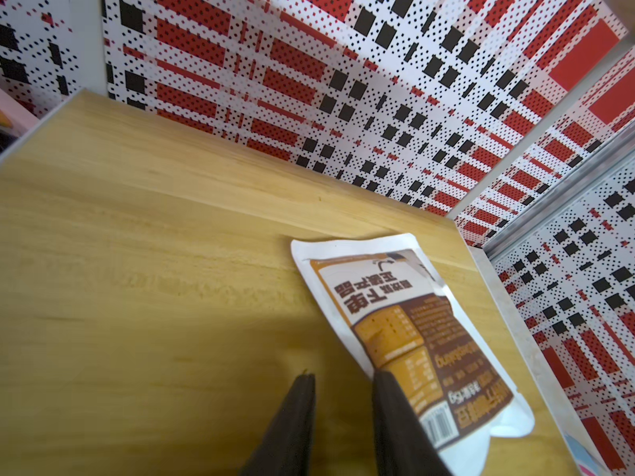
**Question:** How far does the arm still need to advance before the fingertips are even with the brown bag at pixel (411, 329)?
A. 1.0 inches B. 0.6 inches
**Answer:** A.

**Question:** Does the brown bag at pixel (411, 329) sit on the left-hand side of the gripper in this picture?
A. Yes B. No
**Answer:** B.

